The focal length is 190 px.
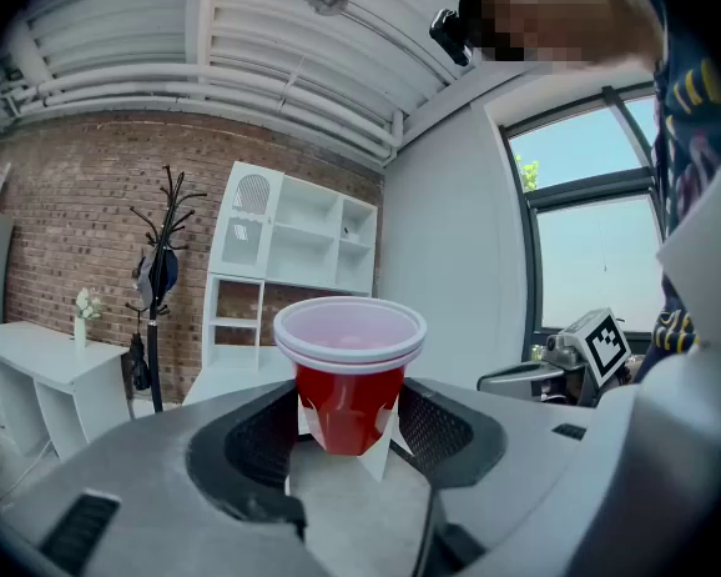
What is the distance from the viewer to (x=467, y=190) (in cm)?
113.0

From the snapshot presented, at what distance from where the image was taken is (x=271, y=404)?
7.7 centimetres

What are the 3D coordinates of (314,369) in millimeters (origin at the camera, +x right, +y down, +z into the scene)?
(-22, 39, 85)

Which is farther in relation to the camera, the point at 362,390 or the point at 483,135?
the point at 483,135

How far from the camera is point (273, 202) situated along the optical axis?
95.4 cm

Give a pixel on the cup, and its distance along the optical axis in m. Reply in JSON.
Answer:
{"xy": [349, 389], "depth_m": 0.085}

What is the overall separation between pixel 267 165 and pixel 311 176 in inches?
14.45

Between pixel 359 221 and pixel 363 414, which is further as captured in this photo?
pixel 359 221

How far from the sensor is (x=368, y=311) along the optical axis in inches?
4.69

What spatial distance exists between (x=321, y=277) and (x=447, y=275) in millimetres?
869

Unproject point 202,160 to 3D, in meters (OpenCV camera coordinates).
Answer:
(-1.118, -0.933, 0.943)

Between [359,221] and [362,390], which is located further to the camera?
[359,221]

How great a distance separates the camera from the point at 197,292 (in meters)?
0.97

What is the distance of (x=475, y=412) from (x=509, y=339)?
1108 millimetres

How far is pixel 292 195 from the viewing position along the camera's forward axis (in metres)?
1.19

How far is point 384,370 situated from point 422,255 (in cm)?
142.9

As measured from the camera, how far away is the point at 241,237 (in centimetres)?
86.8

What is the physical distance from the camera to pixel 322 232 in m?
1.13
